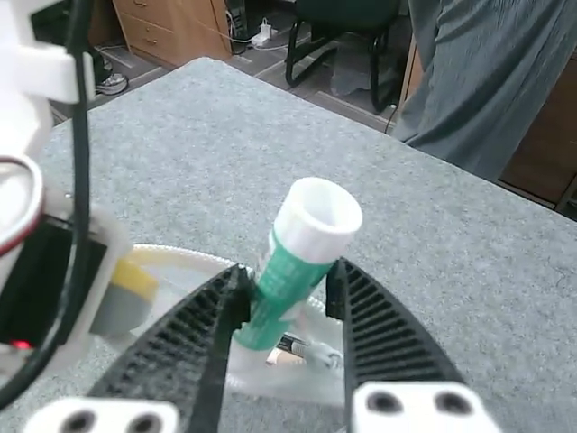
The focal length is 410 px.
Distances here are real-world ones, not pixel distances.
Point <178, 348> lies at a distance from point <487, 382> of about 30.4 centimeters.
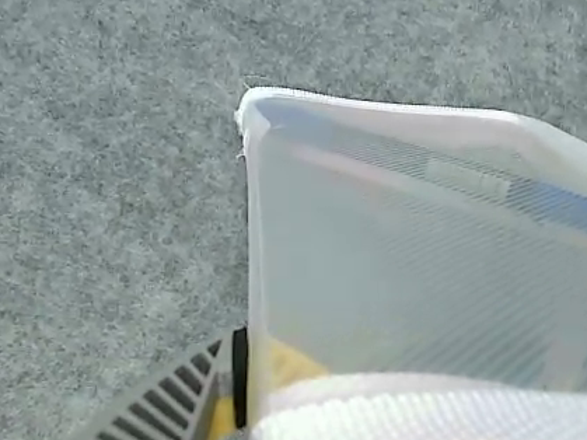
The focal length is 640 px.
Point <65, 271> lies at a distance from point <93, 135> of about 5.7 centimeters.
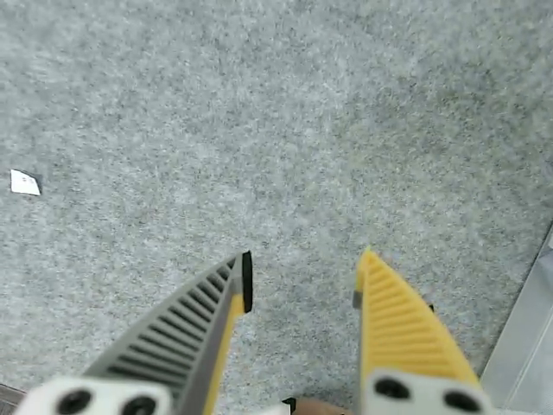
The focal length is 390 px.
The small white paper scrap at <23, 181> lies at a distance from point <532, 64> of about 25.4 centimeters.
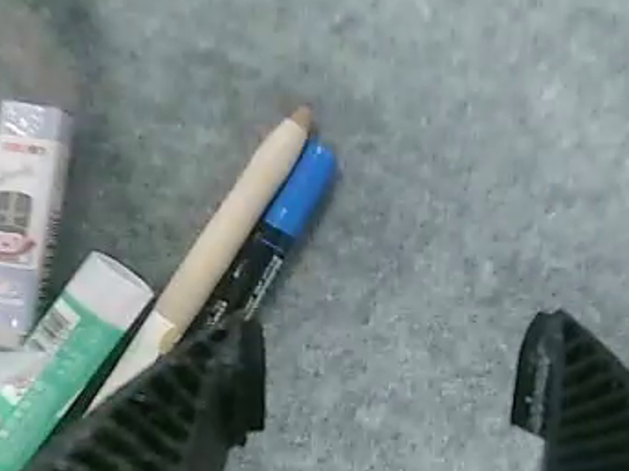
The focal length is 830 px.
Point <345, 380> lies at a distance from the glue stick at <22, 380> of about 8.2 centimeters.
